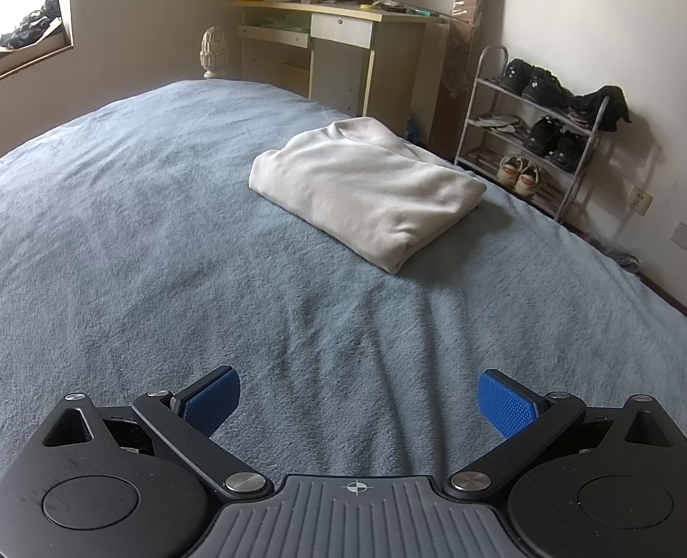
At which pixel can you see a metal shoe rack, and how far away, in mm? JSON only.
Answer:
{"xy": [516, 136], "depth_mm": 1101}

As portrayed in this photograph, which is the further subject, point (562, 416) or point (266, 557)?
point (562, 416)

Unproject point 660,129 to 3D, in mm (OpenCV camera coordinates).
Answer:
(1011, -488, 819)

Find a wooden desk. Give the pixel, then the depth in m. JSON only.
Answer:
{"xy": [352, 34], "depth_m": 1.018}

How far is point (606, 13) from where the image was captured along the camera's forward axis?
0.758m

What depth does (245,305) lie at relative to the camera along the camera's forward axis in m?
0.338

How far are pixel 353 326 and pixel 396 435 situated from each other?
0.105m

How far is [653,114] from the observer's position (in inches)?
32.05

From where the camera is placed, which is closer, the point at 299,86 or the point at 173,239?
the point at 173,239

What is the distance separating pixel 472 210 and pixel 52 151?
2.517 feet

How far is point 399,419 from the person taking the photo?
273mm

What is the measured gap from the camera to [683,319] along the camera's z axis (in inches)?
15.22

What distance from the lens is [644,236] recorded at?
1021 mm

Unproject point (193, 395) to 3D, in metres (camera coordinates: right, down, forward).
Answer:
(-0.044, 0.034, 0.101)

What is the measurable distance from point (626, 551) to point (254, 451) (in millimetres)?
255

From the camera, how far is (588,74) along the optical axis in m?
0.920

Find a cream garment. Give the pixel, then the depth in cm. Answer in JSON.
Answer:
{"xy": [367, 187], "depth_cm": 42.5}

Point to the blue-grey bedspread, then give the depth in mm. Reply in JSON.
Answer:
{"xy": [128, 253], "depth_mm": 367}

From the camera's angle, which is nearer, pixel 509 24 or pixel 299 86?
pixel 509 24

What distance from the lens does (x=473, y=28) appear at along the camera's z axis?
3.455 ft

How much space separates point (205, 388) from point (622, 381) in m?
0.395
